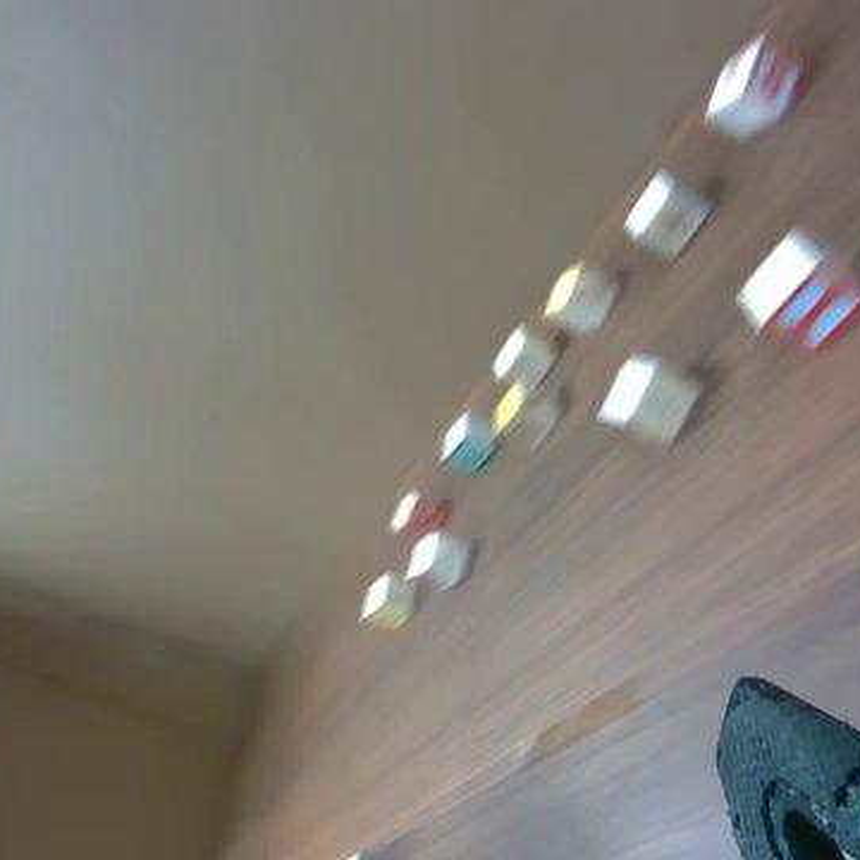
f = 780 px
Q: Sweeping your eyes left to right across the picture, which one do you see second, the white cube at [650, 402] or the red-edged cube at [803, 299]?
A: the red-edged cube
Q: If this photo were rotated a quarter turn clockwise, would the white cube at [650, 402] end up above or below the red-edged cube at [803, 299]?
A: above
